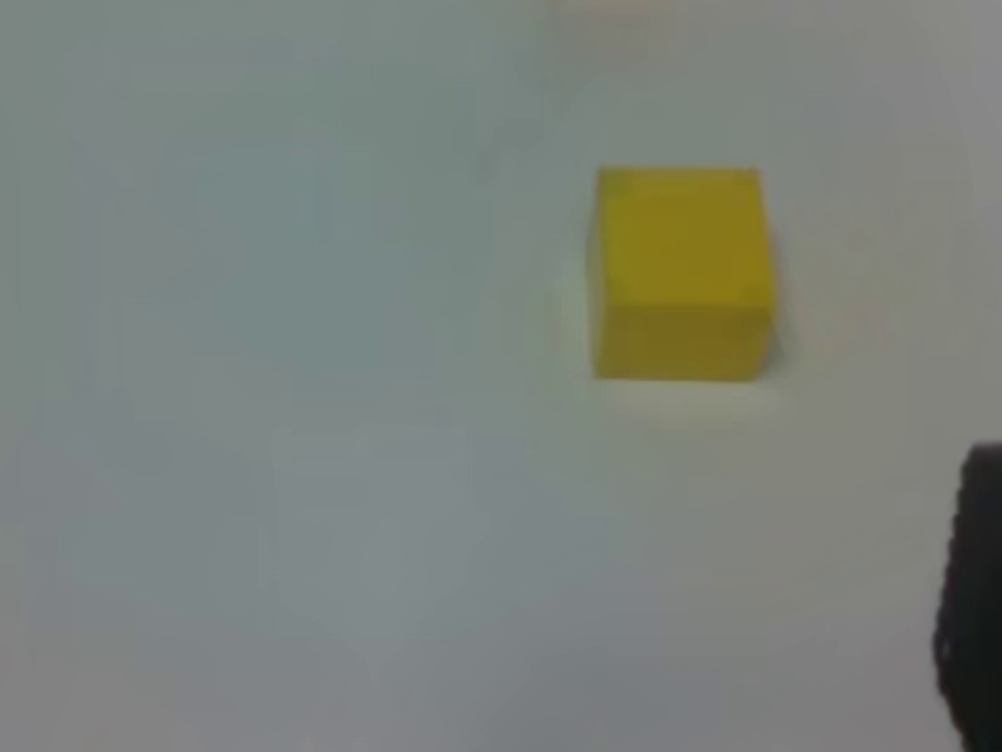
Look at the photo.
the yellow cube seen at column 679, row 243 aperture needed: 4.1 centimeters.
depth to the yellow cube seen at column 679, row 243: 34.8 centimeters.
